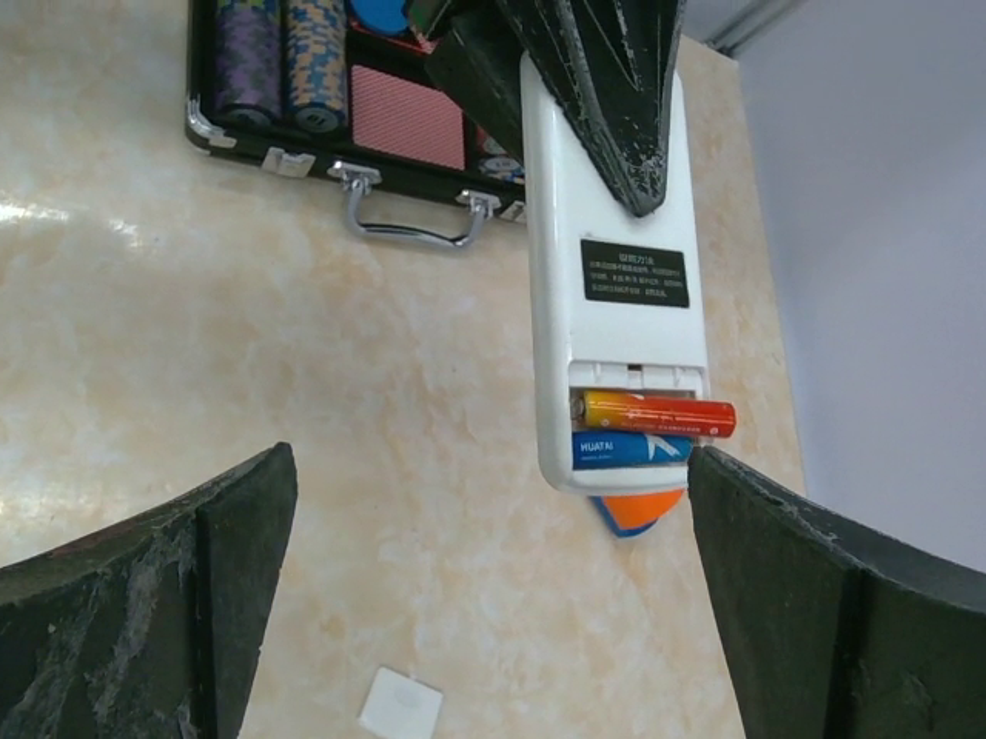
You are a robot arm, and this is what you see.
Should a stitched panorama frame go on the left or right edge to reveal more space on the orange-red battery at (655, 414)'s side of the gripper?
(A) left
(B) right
B
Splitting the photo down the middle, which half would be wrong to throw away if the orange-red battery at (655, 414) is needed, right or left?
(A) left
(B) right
B
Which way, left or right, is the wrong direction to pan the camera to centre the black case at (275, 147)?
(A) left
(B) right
B
